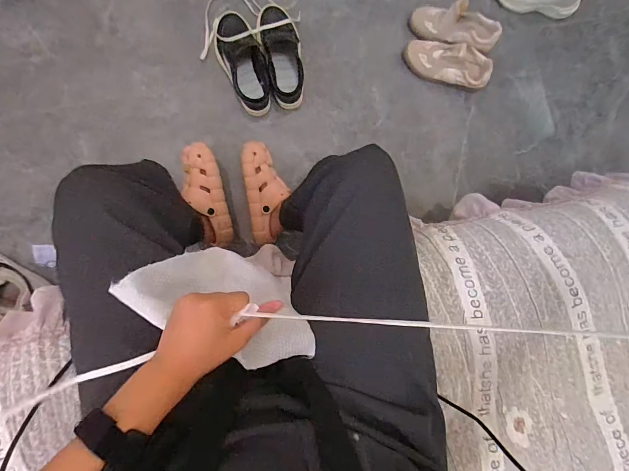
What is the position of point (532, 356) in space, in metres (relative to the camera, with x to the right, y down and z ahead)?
(0.306, 0.169, 0.483)

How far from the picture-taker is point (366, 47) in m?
0.869

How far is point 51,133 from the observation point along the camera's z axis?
0.797m

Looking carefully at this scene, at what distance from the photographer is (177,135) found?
875 mm

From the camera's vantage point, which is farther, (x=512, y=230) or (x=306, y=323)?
(x=512, y=230)

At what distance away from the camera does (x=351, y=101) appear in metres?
0.882

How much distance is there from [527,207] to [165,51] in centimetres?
87.0

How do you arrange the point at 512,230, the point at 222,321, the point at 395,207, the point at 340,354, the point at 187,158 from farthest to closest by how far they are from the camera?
the point at 187,158 > the point at 512,230 > the point at 395,207 > the point at 340,354 > the point at 222,321

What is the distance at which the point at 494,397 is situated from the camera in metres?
0.485

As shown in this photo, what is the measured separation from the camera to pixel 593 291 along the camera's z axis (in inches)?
18.86

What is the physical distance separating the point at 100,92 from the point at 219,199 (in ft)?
1.315

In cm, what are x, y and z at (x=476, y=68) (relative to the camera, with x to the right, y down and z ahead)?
(41.5, -42.8, 87.2)

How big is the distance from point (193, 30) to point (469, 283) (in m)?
0.857

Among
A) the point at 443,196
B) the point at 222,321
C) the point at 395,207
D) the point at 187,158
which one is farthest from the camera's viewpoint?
the point at 443,196

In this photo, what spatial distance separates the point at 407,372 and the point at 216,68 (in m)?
0.831

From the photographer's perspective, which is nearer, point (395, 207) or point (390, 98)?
point (395, 207)

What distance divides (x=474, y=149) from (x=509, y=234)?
50.3 centimetres

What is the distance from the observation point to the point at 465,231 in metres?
0.536

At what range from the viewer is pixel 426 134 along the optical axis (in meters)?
0.880

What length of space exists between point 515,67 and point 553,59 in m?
0.119

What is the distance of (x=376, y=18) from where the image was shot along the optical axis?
0.924 m

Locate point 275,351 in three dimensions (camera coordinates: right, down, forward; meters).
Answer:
(-0.042, 0.125, 0.379)

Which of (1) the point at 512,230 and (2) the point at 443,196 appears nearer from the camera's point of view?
(1) the point at 512,230
